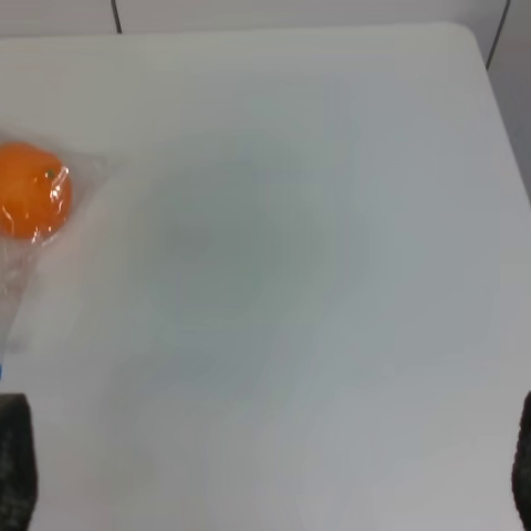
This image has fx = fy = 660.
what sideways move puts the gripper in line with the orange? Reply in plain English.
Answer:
Best guess: 0.172 metres left.
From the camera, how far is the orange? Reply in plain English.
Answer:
It's roughly 0.502 metres from the lens.
